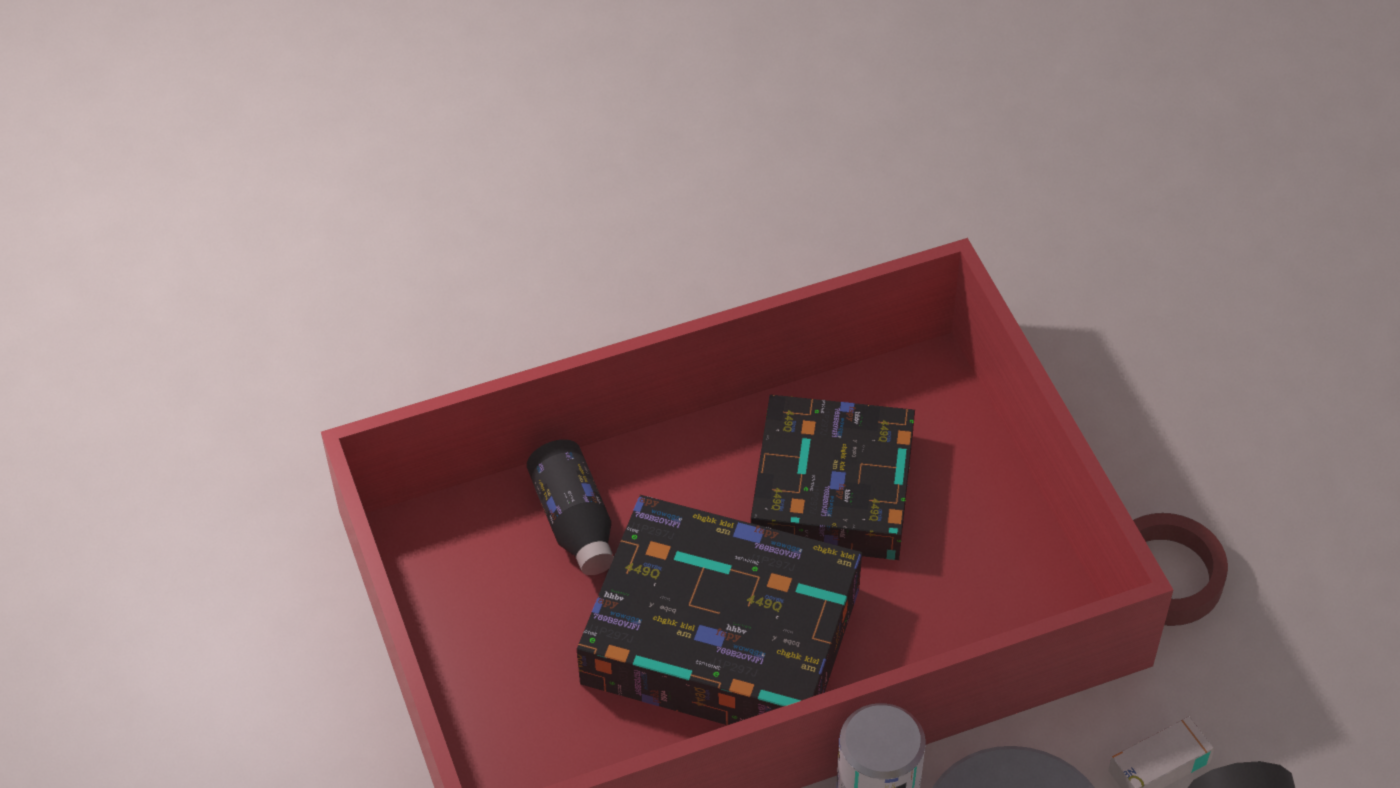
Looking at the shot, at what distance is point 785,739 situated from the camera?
1.905 m

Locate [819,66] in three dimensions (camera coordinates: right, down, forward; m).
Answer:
(0.122, -0.334, 2.475)

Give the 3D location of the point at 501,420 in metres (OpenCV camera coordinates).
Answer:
(-0.173, 0.023, 2.113)

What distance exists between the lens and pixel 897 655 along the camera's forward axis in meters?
2.051

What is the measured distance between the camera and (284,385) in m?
2.236

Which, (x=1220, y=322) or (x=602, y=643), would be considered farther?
(x=1220, y=322)

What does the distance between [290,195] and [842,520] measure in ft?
2.207

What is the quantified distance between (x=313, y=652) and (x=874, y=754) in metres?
0.508

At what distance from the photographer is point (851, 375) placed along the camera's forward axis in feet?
7.321

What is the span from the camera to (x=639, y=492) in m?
2.155

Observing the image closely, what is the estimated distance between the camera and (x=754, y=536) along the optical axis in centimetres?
205.5

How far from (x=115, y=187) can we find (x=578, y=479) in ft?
2.015

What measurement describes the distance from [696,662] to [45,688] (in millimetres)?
554

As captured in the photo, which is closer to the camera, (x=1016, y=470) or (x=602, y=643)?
(x=602, y=643)

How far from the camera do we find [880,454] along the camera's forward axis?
212.7cm

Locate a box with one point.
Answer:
[835,473]

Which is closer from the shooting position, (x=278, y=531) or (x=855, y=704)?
(x=855, y=704)

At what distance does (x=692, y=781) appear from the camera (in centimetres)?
190.2
